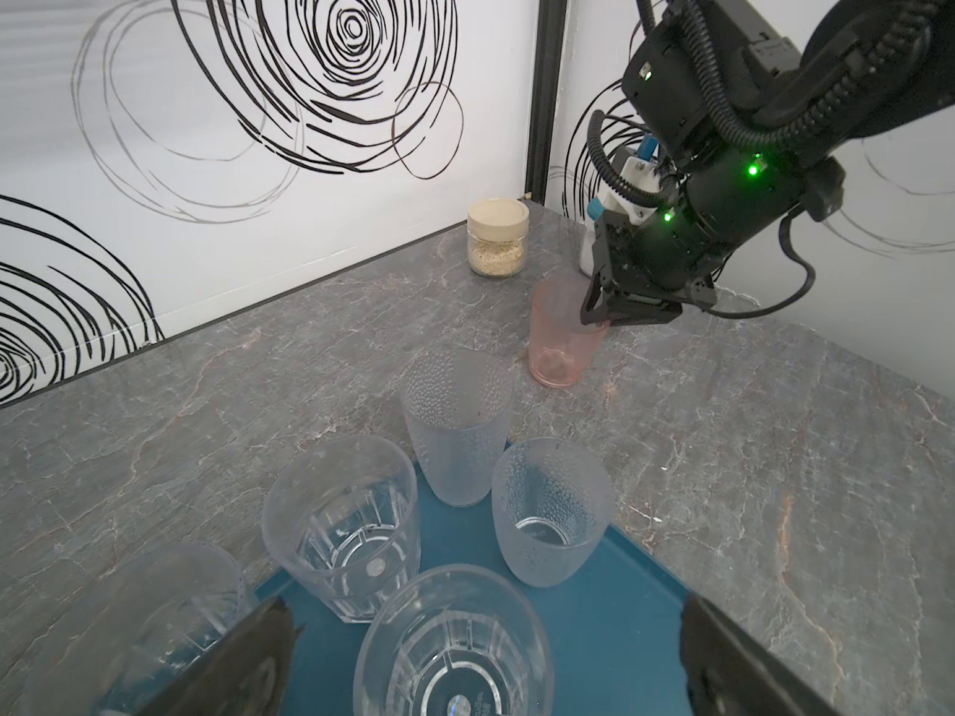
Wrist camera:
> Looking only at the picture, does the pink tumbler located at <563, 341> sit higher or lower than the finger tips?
Higher.
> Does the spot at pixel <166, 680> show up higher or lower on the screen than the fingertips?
Lower.
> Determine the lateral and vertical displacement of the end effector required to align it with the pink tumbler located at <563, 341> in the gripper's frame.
7.4 cm to the right, 5.8 cm down.
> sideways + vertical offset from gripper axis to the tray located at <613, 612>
8.6 cm to the right, 16.8 cm down.
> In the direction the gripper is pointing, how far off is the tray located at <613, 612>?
Roughly 12.1 cm.
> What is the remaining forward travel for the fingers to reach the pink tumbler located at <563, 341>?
Roughly 29.8 cm.
